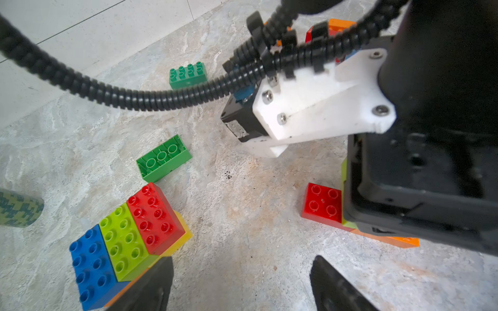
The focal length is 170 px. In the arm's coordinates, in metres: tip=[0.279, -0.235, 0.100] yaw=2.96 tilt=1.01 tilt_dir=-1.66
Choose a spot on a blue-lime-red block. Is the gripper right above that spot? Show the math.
Blue-lime-red block: at (99, 286)
Spot straight below the gripper: (255, 266)
Error right in the image ≈ -0.129 m
Error up in the image ≈ -0.014 m
Image right, in the arm's axes = (cos(yaw), sin(yaw)) = (cos(2.96), sin(2.96)) = (-0.984, 0.181)
Image up, in the arm's axes = (-sin(yaw), cos(yaw)) = (-0.181, -0.984)
Move = error right × image right + error up × image up = -0.129 × (-0.984, 0.181) + (-0.014) × (-0.181, -0.984) = (0.129, -0.010) m
Target = tip + move = (0.279, -0.235) + (0.129, -0.010) = (0.408, -0.245) m
Distance to move = √(0.129² + (-0.010)²) = 0.129 m
Lined up (within 0.02 m)? 0.129 ≥ 0.02, so no
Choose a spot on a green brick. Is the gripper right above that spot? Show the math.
Green brick: at (166, 157)
Spot straight below the gripper: (255, 266)
Error right in the image ≈ -0.107 m
Error up in the image ≈ 0.114 m
Image right, in the arm's axes = (cos(yaw), sin(yaw)) = (cos(2.96), sin(2.96)) = (-0.984, 0.181)
Image up, in the arm's axes = (-sin(yaw), cos(yaw)) = (-0.181, -0.984)
Move = error right × image right + error up × image up = -0.107 × (-0.984, 0.181) + 0.114 × (-0.181, -0.984) = (0.085, -0.132) m
Target = tip + move = (0.279, -0.235) + (0.085, -0.132) = (0.364, -0.367) m
Distance to move = √(0.085² + (-0.132)²) = 0.157 m
Lined up (within 0.02 m)? 0.157 ≥ 0.02, so no
